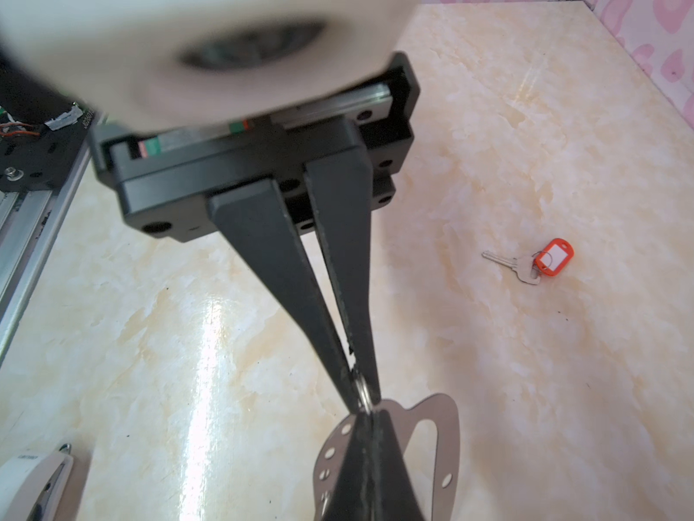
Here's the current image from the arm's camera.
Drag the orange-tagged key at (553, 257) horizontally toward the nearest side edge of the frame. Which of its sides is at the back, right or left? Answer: left
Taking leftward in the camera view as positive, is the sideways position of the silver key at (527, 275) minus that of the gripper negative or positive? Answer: negative
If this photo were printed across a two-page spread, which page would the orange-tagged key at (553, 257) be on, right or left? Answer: right
